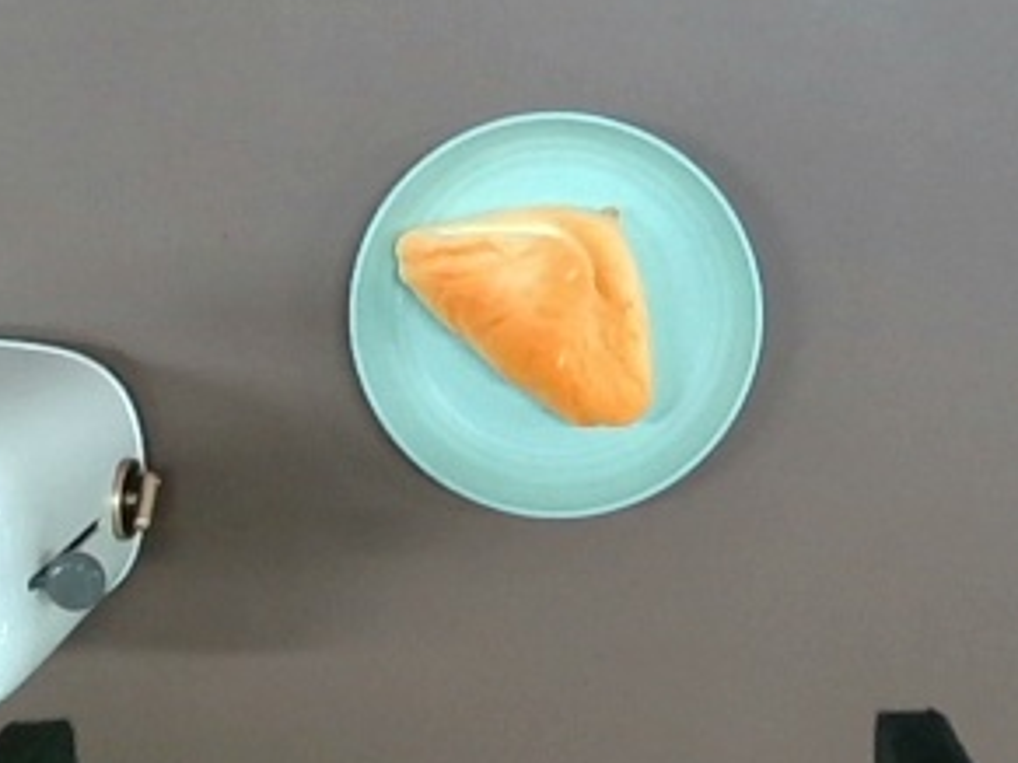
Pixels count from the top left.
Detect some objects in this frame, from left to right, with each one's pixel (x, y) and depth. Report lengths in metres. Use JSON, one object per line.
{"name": "light green plate", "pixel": [470, 432], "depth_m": 0.677}
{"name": "bread slice", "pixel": [554, 299], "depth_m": 0.628}

